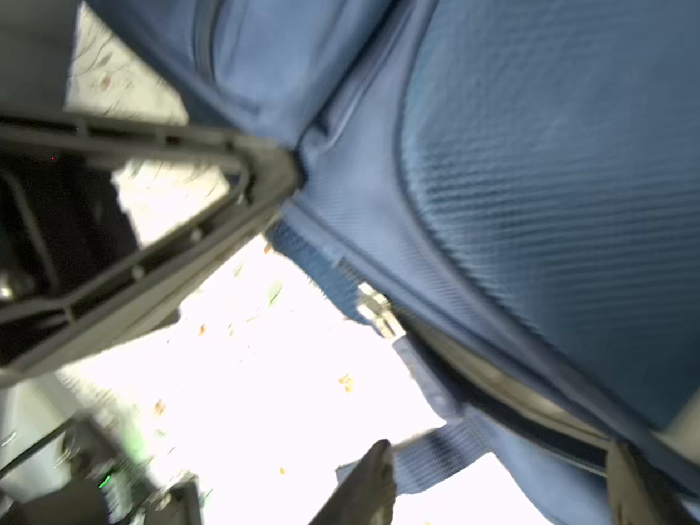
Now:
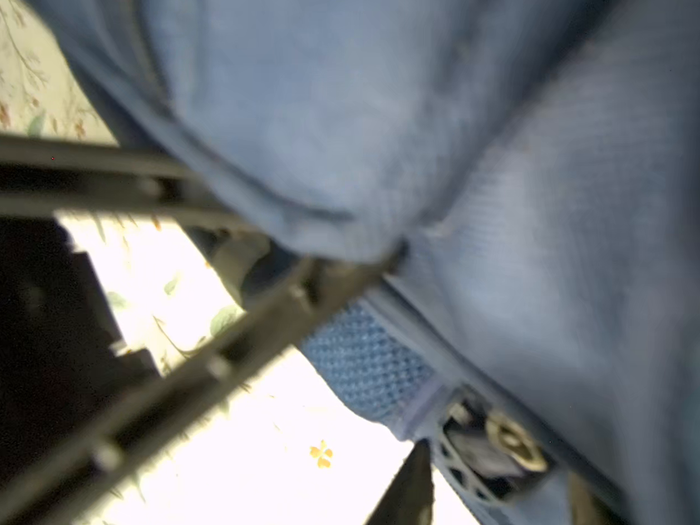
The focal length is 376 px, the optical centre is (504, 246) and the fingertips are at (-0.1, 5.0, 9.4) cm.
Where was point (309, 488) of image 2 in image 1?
[334, 409]
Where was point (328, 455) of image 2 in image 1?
[349, 383]
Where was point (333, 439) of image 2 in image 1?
[354, 369]
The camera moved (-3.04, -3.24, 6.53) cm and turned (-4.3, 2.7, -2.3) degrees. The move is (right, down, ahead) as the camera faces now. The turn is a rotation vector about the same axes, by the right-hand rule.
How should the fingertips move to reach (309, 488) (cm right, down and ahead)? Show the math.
Match in image 1: (334, 409)
Lens distortion: small
With the camera's turn undone = (334, 409) rotated by (4.3, -2.7, 2.3) degrees = (312, 373)
Shift in y = 373 - 488 = -115 px
Pixels from centre = 373 - 246 = 127 px
Depth = (focal length · move down - pixels from centre · move ahead) / shift = (376 · (-3.24) - 127 · 6.53) / (-115) = (-1218.24 - 829.31) / (-115) = -2047.55 / (-115) = 17.8 cm
Right of the camera ≈ -9.2 cm
Down from the camera ≈ 10.7 cm
From the fingertips = (right, down, depth) - fingertips = (-9.2, 10.7, 17.8) - (-0.1, 5.0, 9.4) = (-9.1, 5.7, 8.4) cm
Would closing now pinch that exact spot? no
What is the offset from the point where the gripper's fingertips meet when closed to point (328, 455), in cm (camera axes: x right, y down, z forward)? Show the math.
Match in image 1: (349, 383)
Lens distortion: small
With the camera's turn undone = (349, 383) rotated by (4.3, -2.7, 2.3) degrees = (327, 348)
Shift in y = 348 - 455 = -107 px
Pixels from centre = 348 - 246 = 102 px
Depth = (focal length · move down - pixels from centre · move ahead) / shift = (376 · (-3.24) - 102 · 6.53) / (-107) = (-1218.24 - 666.06) / (-107) = -1884.3 / (-107) = 17.6 cm
Right of the camera ≈ -8.3 cm
Down from the camera ≈ 9.1 cm
From the fingertips = (right, down, depth) - fingertips = (-8.3, 9.1, 17.6) - (-0.1, 5.0, 9.4) = (-8.2, 4.1, 8.2) cm
Would closing now pinch that exact spot? no
